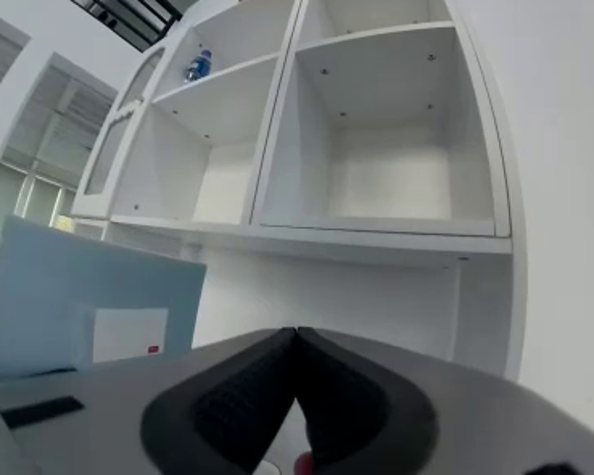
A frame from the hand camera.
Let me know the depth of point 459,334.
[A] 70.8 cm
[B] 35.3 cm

B

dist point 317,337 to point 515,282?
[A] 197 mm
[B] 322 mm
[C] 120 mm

A

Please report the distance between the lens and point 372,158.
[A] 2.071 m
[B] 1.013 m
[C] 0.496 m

C

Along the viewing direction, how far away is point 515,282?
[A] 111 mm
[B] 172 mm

B

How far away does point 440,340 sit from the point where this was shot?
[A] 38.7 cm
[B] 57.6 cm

A

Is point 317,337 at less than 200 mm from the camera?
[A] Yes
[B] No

A

